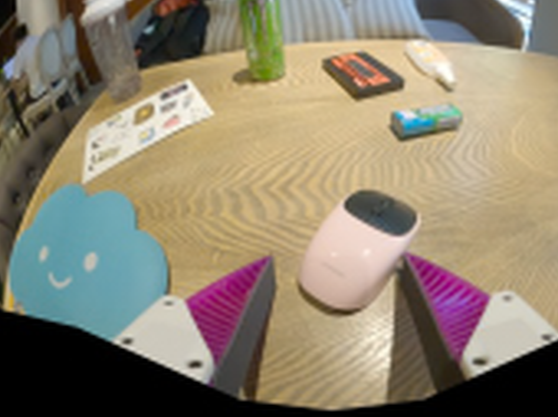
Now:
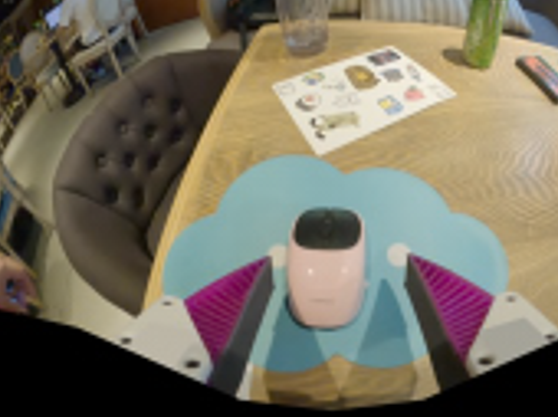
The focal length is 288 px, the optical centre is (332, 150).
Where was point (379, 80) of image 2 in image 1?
[154, 114]
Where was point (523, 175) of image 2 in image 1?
[241, 190]
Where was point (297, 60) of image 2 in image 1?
[114, 107]
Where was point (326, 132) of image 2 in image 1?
[95, 165]
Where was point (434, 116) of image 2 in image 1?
[177, 139]
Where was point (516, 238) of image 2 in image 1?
[193, 264]
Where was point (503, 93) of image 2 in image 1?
[278, 101]
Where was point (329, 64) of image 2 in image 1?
[130, 106]
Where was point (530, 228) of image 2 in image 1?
[217, 254]
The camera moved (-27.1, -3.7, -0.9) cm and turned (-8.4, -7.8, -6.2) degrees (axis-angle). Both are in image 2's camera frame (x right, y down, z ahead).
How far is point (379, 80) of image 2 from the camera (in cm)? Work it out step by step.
In image 1: (154, 114)
Lens distortion: too large to triangulate
Estimated depth: about 39.8 cm
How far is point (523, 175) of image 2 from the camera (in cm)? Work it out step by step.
In image 1: (241, 190)
Lens distortion: too large to triangulate
Estimated depth: about 27.7 cm
